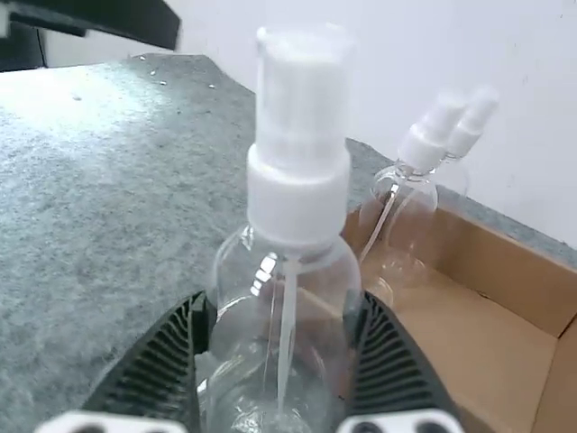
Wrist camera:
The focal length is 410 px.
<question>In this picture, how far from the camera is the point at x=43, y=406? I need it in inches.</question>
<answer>It's roughly 7.4 in from the lens.</answer>
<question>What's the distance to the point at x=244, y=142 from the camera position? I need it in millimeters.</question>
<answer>Around 460 mm.</answer>
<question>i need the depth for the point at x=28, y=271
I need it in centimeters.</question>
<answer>About 25.3 cm from the camera.</answer>
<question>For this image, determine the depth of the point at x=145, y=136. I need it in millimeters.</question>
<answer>Looks like 431 mm.</answer>
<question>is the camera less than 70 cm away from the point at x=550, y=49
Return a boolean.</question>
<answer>True</answer>
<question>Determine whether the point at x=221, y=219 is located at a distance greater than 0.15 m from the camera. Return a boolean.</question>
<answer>True</answer>
